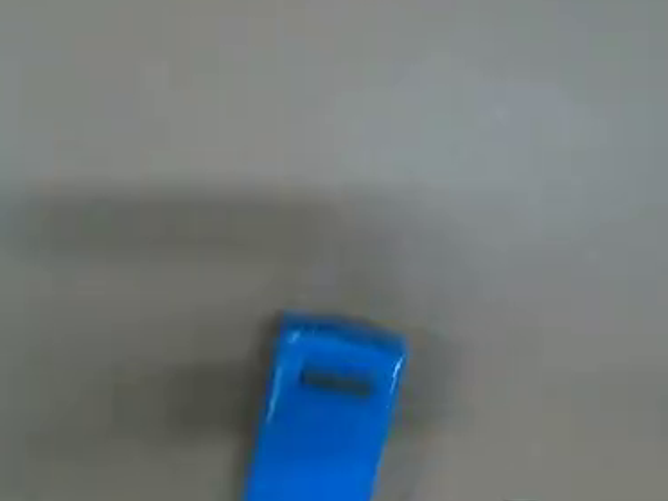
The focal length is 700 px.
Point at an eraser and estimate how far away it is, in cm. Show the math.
Position in the image: (320, 446)
Edges: (256, 435), (379, 463)
Apparent size = sqrt((379 - 256)^2 + (463 - 435)^2) = 126 px
Real size ≈ 5.2 cm
Distance from the camera = focal length * real size / apparent size = 700 * 5.2 / 126 = 28.9 cm
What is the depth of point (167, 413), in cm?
32.1
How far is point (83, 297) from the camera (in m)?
0.314
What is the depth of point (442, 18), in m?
0.298
